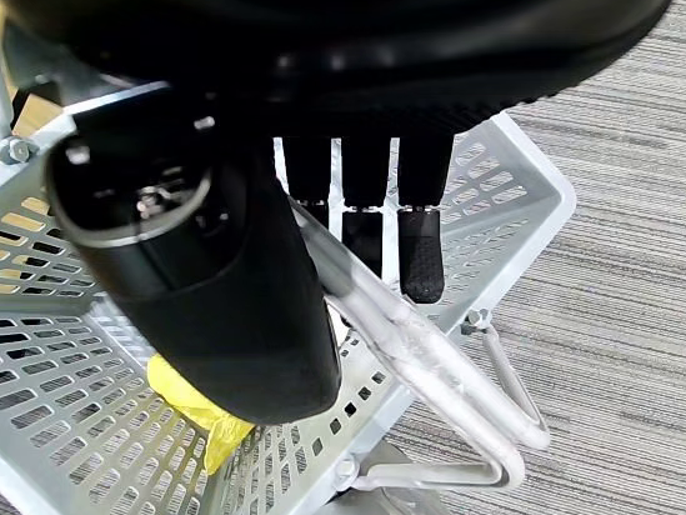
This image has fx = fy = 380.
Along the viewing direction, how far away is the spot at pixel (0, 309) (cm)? 26.8 centimeters
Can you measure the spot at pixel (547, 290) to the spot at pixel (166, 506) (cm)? 55.2 centimeters
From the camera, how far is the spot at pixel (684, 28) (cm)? 66.9 centimeters
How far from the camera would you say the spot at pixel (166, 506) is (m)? 0.239 meters
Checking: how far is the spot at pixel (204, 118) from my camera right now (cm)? 5.4 centimeters
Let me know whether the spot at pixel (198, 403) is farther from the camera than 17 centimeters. yes
